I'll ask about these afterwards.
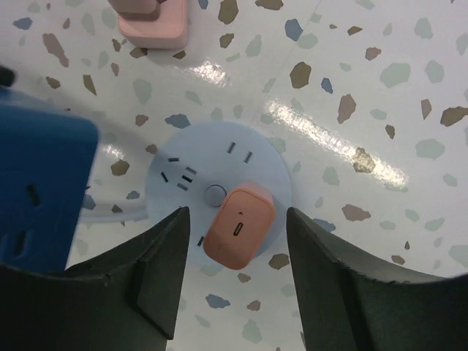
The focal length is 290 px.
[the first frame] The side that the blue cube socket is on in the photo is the left.
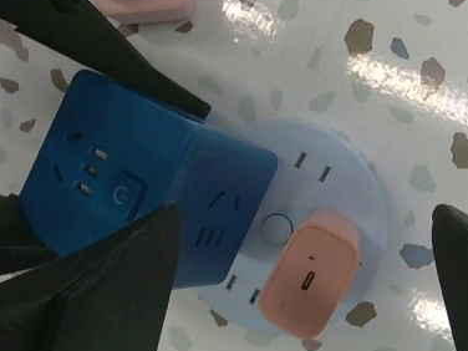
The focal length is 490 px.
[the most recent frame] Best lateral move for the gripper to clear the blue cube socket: right.
